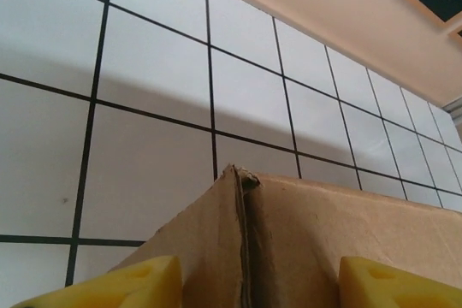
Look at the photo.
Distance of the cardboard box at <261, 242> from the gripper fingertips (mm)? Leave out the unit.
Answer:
18
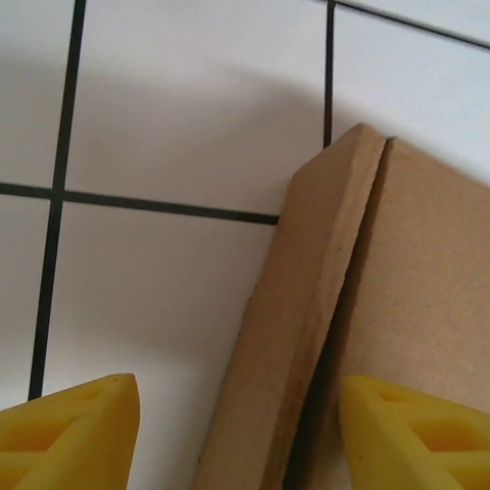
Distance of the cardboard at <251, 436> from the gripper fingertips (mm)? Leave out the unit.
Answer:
17
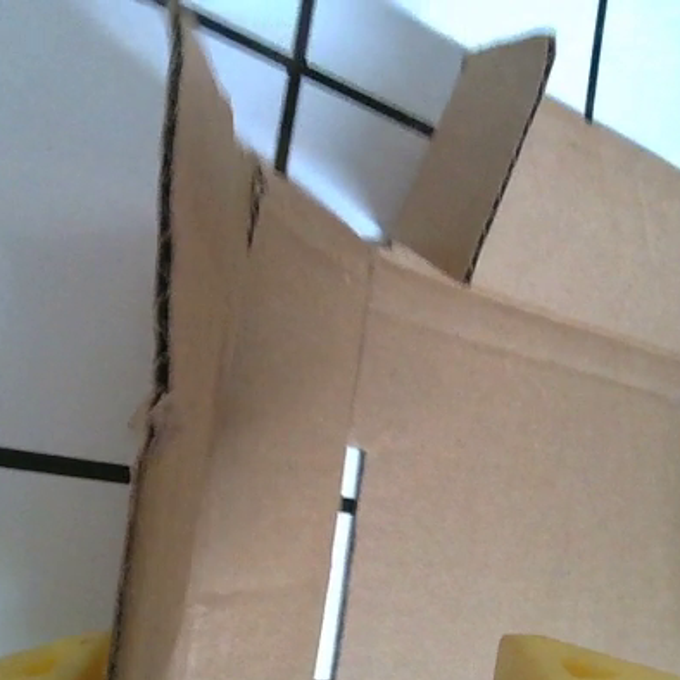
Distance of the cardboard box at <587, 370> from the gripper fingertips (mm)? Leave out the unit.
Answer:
154
